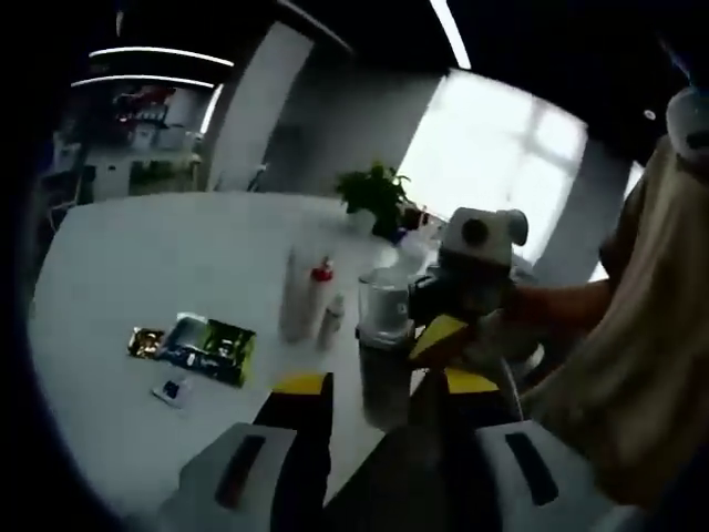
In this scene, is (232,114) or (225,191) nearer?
(225,191)

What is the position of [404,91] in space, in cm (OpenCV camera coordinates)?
(32.3, -215.4, 217.1)

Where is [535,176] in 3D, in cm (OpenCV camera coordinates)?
(155.3, -94.0, 178.4)

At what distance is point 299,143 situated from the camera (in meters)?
2.765

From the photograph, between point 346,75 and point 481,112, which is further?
point 346,75

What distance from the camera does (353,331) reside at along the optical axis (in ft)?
1.578

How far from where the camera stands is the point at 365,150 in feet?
8.222

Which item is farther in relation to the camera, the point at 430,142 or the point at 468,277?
the point at 430,142

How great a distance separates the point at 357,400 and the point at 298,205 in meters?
1.124

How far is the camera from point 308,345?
0.399 m

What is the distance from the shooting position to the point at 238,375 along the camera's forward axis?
276mm

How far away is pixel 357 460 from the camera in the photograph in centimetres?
23.5

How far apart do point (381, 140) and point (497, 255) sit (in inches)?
105.75

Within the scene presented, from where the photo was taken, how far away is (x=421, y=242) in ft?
2.884

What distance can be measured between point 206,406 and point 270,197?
117.4 centimetres

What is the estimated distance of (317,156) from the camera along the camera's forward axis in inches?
107.38

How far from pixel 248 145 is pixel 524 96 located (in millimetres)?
3149
